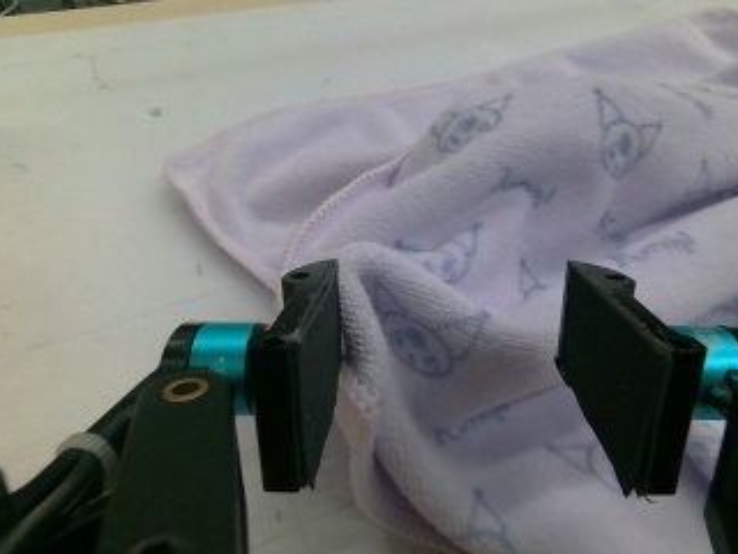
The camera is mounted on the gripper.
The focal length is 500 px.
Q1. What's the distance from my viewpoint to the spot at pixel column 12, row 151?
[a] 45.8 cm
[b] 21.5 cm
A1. b

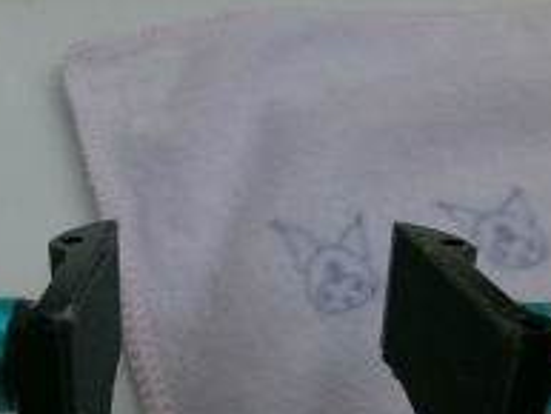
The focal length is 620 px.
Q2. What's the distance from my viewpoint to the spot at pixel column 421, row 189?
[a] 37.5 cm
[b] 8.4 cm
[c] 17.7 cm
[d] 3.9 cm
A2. c

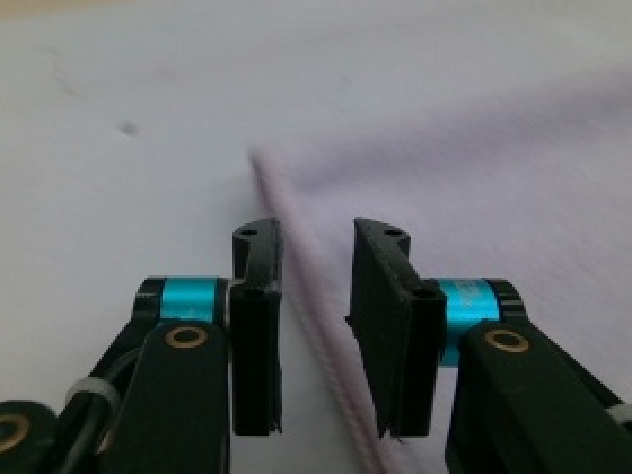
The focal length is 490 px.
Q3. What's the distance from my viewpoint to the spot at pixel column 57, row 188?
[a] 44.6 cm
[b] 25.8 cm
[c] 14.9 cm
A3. c

